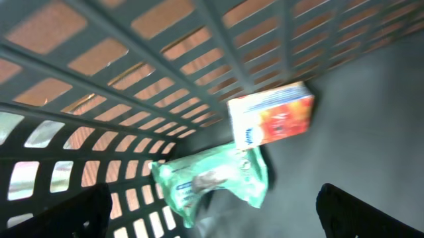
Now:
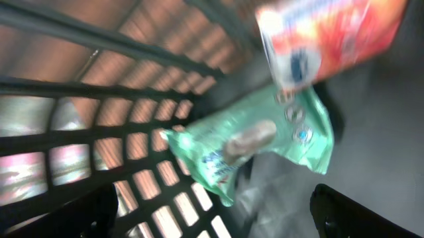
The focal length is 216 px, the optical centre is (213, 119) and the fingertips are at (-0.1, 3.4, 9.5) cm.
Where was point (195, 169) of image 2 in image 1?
[169, 194]
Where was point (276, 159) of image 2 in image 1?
[229, 196]
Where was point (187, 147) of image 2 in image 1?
[166, 177]
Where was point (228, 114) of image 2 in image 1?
[200, 157]
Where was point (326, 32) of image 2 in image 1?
[266, 120]
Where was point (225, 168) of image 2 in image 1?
[192, 196]
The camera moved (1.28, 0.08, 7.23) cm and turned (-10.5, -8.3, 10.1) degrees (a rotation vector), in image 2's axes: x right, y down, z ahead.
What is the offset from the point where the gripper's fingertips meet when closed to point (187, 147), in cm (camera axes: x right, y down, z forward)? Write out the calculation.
Same point in image 1: (166, 177)
Lens distortion: small
Corrected for the turn = (166, 177) rotated by (10.5, 8.3, -10.1) degrees = (206, 140)
Disparity in x = 206 - 187 = 19 px
Pixels from centre = 206 - 213 = -7 px
Depth = (focal length * move right - pixels from centre * move ahead) / disparity = (216 * 1.28 - (-7) * 7.23) / 19 = (276.48 - (-50.61)) / 19 = 327.09 / 19 = 17.2 cm
Right of the camera = (x - centre x) * depth / focal length = (187 - 213) * 17.2 / 216 = -2.1 cm
Down from the camera = (y - centre y) * depth / focal length = (147 - 119) * 17.2 / 216 = 2.2 cm
Offset = (right, down, depth) - fingertips = (-2.1, 2.2, 17.2) - (-0.1, 3.4, 9.5) = (-2.0, -1.2, 7.7) cm
Between the fingers? no
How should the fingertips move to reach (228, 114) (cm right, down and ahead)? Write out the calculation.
Same point in image 1: (200, 157)
Lens distortion: small
Corrected for the turn = (200, 157) rotated by (10.5, 8.3, -10.1) degrees = (235, 116)
Disparity in x = 235 - 228 = 7 px, too small to triangulate
Estimated depth ≈ 16.5 cm
Right of the camera = (x - centre x) * depth / focal length = (228 - 213) * 16.5 / 216 = 1.1 cm
Down from the camera = (y - centre y) * depth / focal length = (114 - 119) * 16.5 / 216 = -0.4 cm
Offset = (right, down, depth) - fingertips = (1.1, -0.4, 16.5) - (-0.1, 3.4, 9.5) = (1.2, -3.8, 7.0) cm
Between the fingers? no
